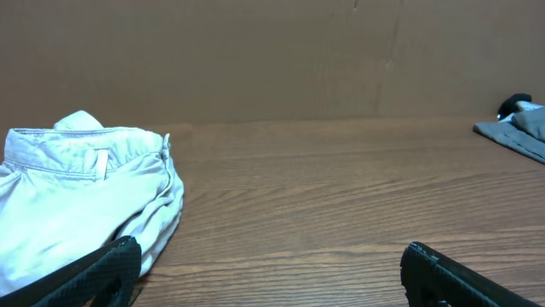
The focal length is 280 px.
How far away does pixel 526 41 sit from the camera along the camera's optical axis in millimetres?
633

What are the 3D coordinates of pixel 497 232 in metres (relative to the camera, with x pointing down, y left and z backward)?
(0.099, -0.284, -0.347)

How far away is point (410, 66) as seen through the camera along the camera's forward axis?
61.6 centimetres

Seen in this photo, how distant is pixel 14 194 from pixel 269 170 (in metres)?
0.322

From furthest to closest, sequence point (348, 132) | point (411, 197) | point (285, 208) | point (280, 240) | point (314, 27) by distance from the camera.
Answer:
point (348, 132)
point (314, 27)
point (411, 197)
point (285, 208)
point (280, 240)

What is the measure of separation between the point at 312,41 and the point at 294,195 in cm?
32.6

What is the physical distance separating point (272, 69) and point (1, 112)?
52.5 cm

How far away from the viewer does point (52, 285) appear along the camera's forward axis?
0.198 ft

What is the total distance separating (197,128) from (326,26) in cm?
33.1

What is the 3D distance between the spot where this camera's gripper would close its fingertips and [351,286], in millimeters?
218

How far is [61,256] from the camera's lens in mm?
227

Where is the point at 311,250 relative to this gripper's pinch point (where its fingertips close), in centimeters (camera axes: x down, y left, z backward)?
(7.4, -4.3, -21.6)

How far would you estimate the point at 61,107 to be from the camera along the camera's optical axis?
53.6 cm

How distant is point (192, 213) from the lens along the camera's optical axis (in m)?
0.356

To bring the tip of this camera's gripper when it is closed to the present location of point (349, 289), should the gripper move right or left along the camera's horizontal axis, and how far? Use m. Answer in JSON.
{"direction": "right", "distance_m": 0.075}

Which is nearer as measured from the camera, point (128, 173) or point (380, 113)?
point (128, 173)

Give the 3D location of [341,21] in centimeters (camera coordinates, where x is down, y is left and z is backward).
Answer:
(-26.0, -13.1, -54.0)

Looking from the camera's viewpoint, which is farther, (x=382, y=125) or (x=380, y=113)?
(x=380, y=113)

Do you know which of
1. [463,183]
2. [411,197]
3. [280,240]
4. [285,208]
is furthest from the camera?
[463,183]

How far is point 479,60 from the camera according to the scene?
0.638 metres

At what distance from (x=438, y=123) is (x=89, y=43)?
2.457ft

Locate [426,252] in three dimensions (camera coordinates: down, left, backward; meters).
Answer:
(0.030, -0.046, -0.083)

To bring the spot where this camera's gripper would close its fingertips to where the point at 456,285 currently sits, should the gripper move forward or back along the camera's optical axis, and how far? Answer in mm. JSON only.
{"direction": "back", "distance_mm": 26}

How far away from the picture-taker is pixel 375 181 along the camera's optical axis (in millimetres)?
436

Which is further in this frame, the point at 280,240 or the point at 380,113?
the point at 380,113

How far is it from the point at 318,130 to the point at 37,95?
551 mm

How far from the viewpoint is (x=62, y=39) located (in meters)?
0.474
